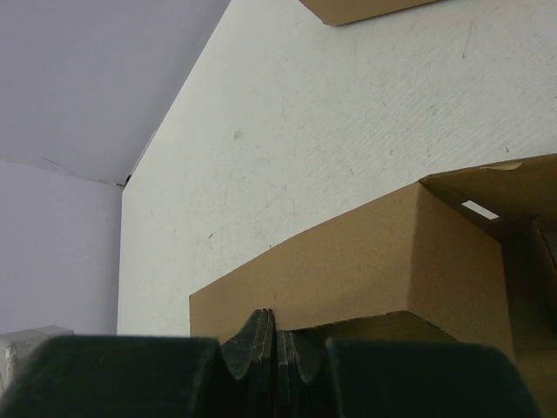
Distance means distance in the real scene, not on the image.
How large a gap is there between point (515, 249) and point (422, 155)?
8.0cm

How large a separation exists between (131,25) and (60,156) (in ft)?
1.211

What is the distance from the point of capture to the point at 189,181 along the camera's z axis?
0.518 m

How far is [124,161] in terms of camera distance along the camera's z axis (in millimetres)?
823

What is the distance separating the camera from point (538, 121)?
166 millimetres

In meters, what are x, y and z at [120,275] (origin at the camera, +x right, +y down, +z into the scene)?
(-0.336, 0.146, 0.733)

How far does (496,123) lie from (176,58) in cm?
59.2

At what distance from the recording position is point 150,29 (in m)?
0.580

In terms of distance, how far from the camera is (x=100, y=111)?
69.4 centimetres

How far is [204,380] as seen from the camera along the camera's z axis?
0.033 m

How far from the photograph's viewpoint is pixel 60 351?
0.035m

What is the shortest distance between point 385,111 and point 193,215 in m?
0.317

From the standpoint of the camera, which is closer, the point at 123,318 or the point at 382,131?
the point at 382,131

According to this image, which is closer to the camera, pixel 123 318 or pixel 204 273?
pixel 204 273

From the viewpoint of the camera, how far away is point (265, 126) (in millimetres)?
371

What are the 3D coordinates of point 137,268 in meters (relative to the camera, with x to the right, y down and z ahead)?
(-0.260, 0.114, 0.639)

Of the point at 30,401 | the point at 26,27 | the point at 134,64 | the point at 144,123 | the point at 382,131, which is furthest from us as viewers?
the point at 144,123
